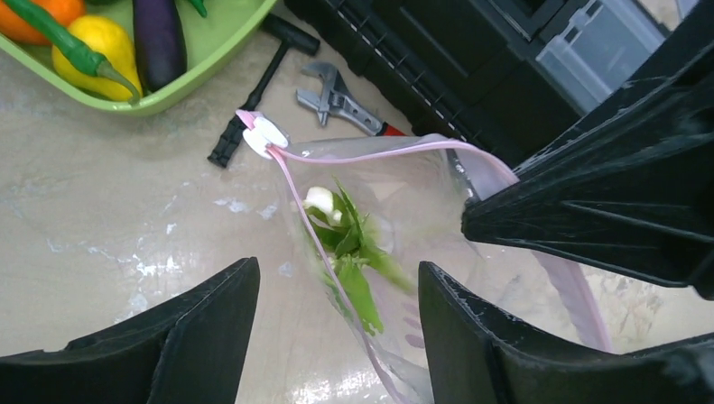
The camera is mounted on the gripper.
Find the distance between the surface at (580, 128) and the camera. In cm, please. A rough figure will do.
14 cm

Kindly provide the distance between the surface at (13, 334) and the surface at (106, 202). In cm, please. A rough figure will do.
15 cm

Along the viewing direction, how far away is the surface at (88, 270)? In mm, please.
396 mm

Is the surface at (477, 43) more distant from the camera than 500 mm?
no

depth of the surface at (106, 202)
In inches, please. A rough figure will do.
16 in

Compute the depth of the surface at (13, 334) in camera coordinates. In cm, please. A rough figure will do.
37 cm

